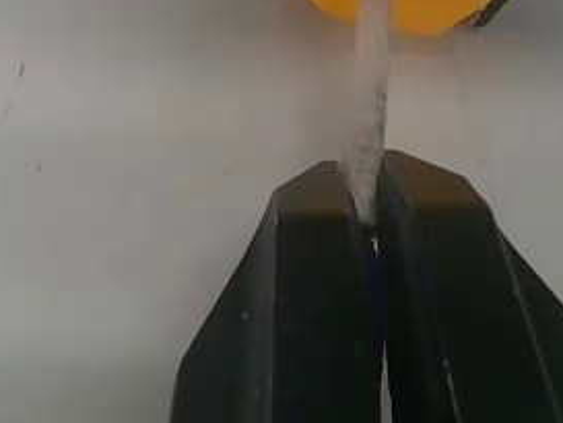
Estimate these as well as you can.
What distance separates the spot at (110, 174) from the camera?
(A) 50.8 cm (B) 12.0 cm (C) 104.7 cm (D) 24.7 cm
B
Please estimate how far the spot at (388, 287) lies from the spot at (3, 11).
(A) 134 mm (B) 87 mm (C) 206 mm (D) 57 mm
B
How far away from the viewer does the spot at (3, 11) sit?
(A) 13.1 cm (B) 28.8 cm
A
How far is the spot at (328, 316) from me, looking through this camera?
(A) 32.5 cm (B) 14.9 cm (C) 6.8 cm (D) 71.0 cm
C
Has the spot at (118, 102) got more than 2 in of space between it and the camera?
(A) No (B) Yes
B
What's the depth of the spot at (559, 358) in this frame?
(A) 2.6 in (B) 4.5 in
A
